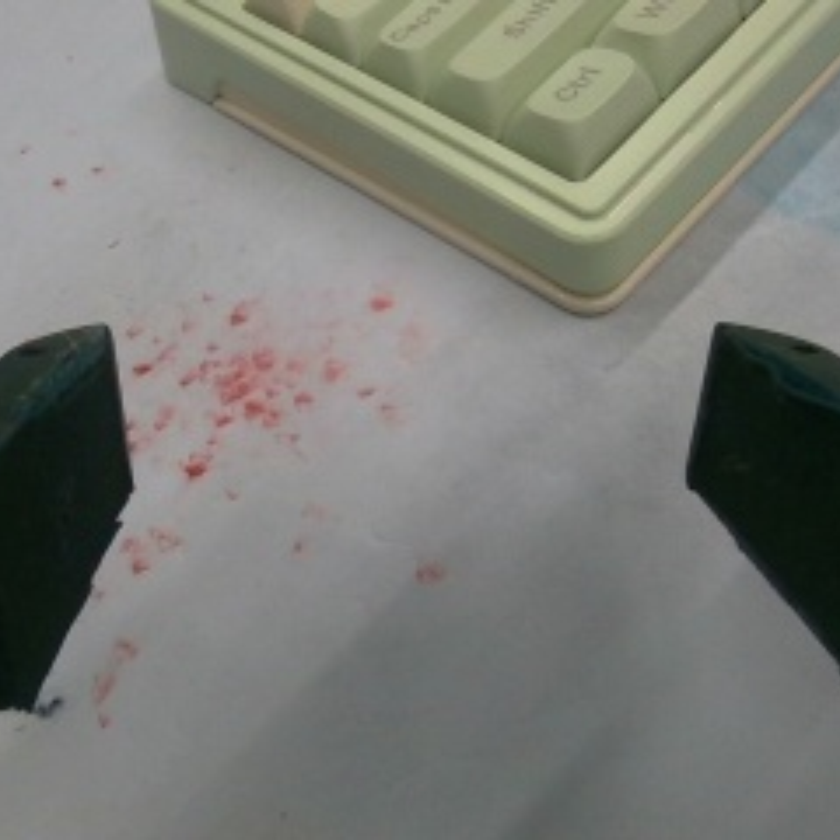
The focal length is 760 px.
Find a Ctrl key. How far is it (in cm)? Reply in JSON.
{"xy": [596, 99], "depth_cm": 12.7}
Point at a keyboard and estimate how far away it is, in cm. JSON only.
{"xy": [547, 124], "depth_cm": 12.8}
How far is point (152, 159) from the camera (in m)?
0.201
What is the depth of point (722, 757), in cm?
10.3
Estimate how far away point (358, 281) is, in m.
0.161
